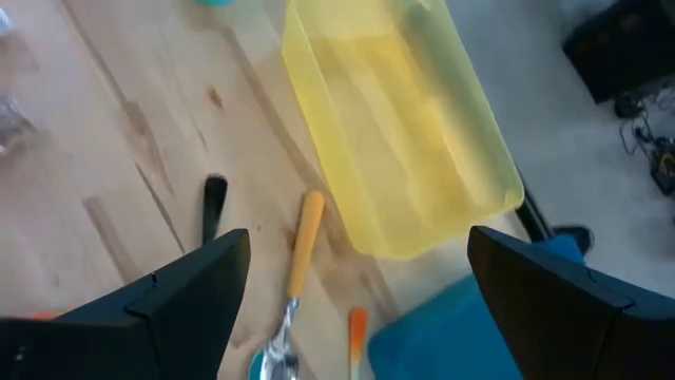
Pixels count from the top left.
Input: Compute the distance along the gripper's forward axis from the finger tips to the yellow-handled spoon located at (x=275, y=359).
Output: about 10.9 centimeters
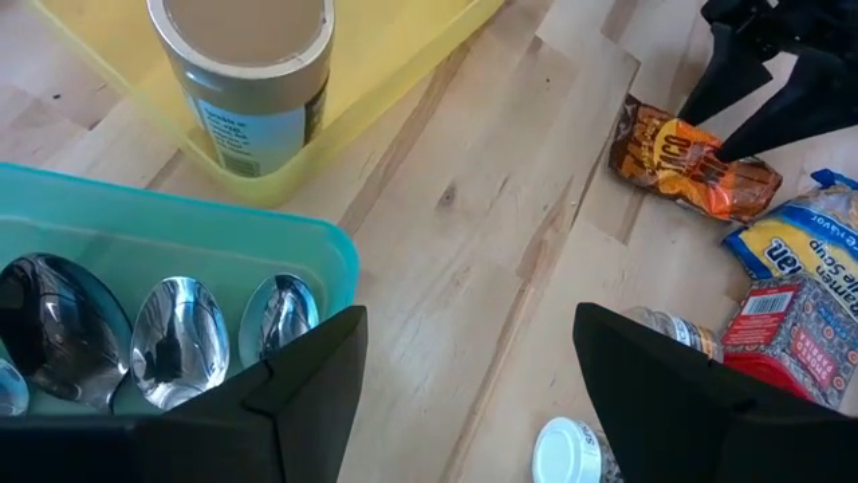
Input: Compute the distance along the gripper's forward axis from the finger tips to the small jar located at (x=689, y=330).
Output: about 12.8 centimeters
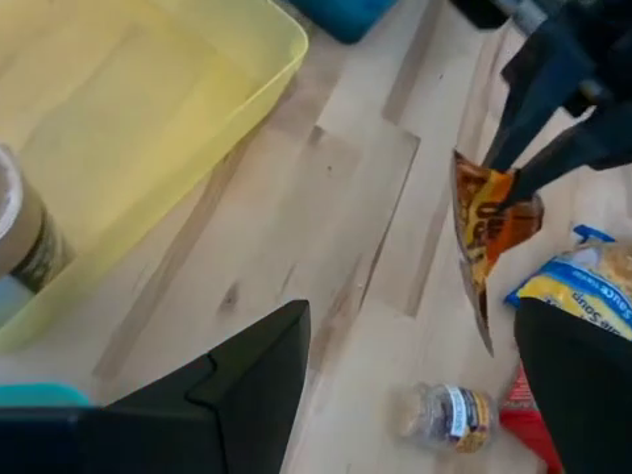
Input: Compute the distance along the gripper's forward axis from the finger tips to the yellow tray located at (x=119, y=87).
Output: about 20.7 centimeters
